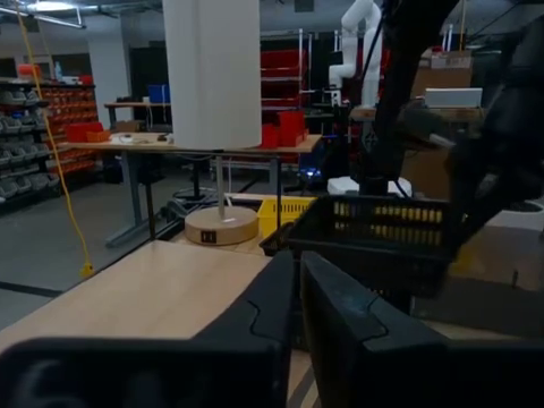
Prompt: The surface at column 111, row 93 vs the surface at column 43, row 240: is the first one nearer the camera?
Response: no

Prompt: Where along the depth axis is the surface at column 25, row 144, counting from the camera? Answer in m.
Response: 3.37

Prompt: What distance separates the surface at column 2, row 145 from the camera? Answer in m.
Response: 3.19

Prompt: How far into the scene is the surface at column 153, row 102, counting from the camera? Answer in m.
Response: 3.85

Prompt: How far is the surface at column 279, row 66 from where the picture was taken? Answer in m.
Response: 4.03

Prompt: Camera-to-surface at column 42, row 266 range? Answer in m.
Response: 2.23

